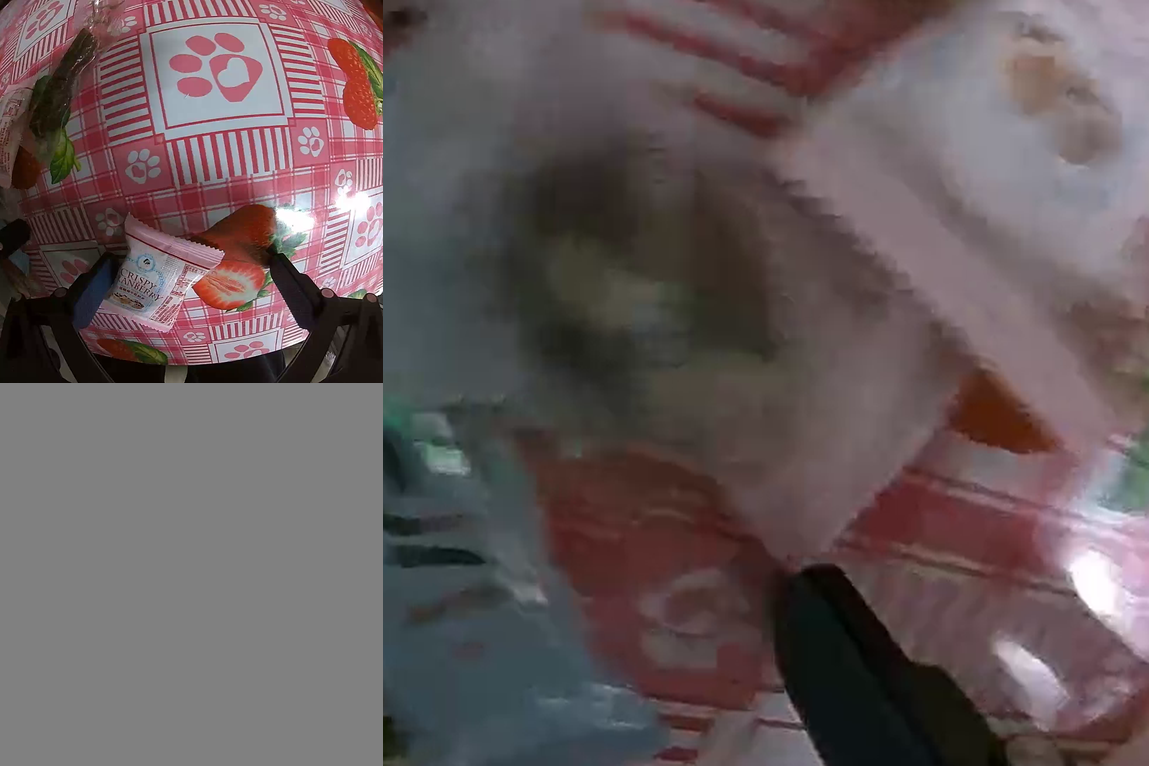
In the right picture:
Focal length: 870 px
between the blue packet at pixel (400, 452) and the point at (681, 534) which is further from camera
The point at (681, 534)

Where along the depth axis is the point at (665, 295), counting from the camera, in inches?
4.1 inches

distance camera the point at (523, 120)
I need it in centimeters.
9.3 centimeters

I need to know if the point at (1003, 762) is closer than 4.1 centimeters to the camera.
No

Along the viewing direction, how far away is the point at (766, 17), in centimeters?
10.0 centimeters

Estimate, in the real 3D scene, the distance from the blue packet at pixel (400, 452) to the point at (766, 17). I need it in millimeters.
69 millimeters

